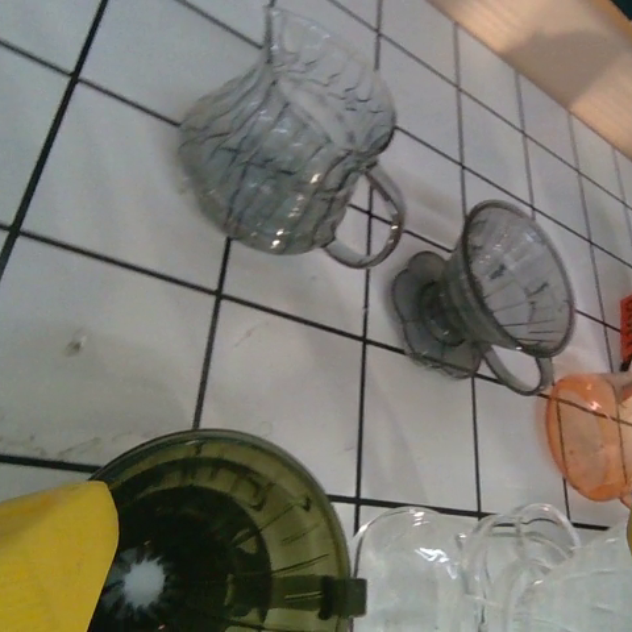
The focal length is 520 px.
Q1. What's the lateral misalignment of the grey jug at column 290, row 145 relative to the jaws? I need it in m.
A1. 0.038 m left

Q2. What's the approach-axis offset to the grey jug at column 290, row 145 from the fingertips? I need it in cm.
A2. 19.1 cm

